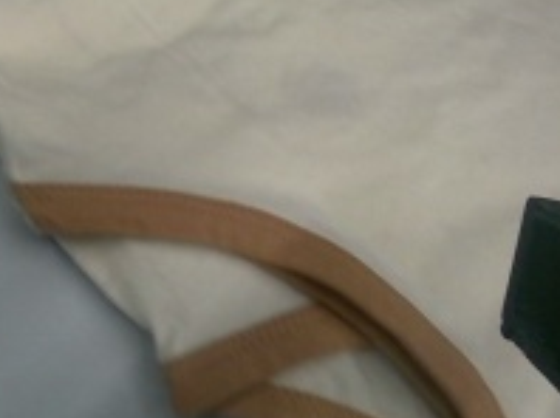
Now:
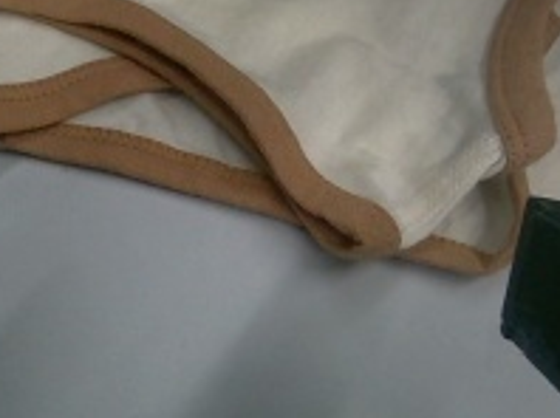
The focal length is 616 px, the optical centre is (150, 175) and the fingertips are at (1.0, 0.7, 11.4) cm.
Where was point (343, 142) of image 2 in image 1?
out of view
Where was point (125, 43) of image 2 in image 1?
[326, 294]
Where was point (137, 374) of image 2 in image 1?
out of view
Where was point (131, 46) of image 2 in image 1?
[331, 297]
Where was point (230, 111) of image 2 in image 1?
[436, 386]
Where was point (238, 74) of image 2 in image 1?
[444, 341]
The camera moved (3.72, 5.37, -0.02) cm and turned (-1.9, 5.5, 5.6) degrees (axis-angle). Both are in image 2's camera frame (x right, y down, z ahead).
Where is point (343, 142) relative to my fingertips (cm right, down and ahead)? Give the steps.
Match in image 1: out of view, so can't triangulate
Estimated depth ≈ 15.7 cm
Right of the camera = (x - centre x) * depth / focal length = (343 - 150) * 15.7 / 616 = 4.9 cm
Down from the camera = (y - centre y) * depth / focal length = (142 - 175) * 15.7 / 616 = -0.8 cm
From the fingertips = (right, down, depth) - fingertips = (4.9, -0.8, 15.7) - (1.0, 0.7, 11.4) = (3.9, -1.5, 4.3) cm
Is that point where the fingertips would close? no
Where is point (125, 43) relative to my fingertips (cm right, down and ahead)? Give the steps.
Match in image 1: (326, 294)
Lens distortion: small
Without the rotation = (326, 294) rotated by (1.9, -5.5, -5.6) degrees = (272, 256)
Shift in y = 256 - 43 = 213 px
Pixels from centre = 256 - 175 = 81 px
Depth = (focal length * move down - pixels from centre * move ahead) / shift = (616 * 5.37 - 81 * (-0.02)) / 213 = (3307.92 - (-1.62)) / 213 = 3309.54 / 213 = 15.5 cm
Right of the camera = (x - centre x) * depth / focal length = (125 - 150) * 15.5 / 616 = -0.6 cm
Down from the camera = (y - centre y) * depth / focal length = (43 - 175) * 15.5 / 616 = -3.3 cm
From the fingertips = (right, down, depth) - fingertips = (-0.6, -3.3, 15.5) - (1.0, 0.7, 11.4) = (-1.6, -4.0, 4.1) cm
Is that point where the fingertips would close? no
